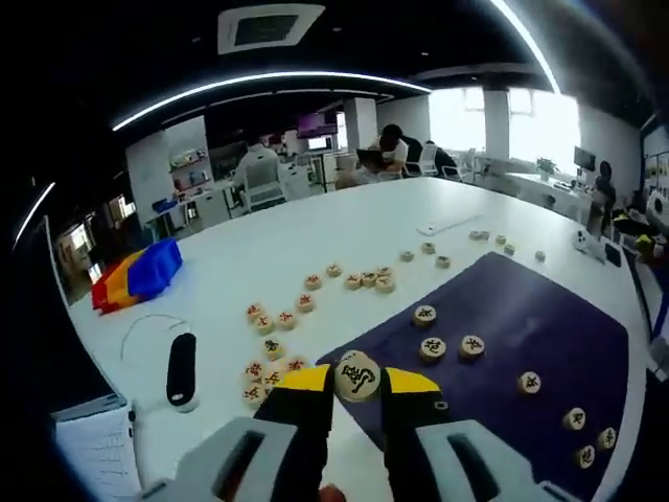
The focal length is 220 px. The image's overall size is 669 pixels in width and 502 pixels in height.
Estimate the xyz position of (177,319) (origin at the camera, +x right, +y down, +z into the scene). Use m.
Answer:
(-0.301, 0.087, 0.288)

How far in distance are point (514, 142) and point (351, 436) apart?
526.6 cm

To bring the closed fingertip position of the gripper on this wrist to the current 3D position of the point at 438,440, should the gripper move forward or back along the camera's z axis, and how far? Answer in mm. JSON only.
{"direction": "back", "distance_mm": 78}

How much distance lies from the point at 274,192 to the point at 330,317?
2474 mm

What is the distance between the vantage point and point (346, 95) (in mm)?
4717

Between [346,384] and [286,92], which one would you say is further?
[286,92]

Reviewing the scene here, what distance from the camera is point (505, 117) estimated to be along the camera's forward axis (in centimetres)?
289.7

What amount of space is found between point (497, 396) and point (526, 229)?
0.54 m

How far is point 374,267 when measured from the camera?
37.8 cm

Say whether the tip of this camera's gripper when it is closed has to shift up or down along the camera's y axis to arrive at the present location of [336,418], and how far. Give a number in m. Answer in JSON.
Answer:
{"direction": "down", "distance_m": 0.083}

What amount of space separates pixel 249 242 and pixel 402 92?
6.37 meters

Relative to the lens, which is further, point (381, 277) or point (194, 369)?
point (381, 277)

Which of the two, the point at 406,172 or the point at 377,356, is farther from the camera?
the point at 406,172

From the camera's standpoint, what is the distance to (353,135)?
5.67m

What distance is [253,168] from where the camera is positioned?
6.959 ft

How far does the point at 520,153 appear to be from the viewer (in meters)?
3.07

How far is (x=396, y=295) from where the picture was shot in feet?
1.01

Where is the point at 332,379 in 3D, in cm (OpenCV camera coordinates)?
(-0.9, 5.7, 10.5)

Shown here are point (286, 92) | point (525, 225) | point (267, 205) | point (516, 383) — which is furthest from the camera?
point (286, 92)

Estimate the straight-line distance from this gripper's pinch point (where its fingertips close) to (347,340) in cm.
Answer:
12.6

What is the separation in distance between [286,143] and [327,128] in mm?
2864

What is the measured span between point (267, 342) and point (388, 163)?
2.32 metres

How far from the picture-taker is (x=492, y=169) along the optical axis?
373.5 centimetres

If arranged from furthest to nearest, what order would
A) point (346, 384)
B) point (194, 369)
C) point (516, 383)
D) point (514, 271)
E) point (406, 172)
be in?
1. point (406, 172)
2. point (514, 271)
3. point (194, 369)
4. point (516, 383)
5. point (346, 384)

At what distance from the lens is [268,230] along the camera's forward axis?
23.42 inches

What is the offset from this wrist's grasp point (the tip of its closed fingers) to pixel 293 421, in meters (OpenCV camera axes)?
(-0.017, 0.001, -0.064)

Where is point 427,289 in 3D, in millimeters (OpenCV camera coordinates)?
(113, 30, 313)
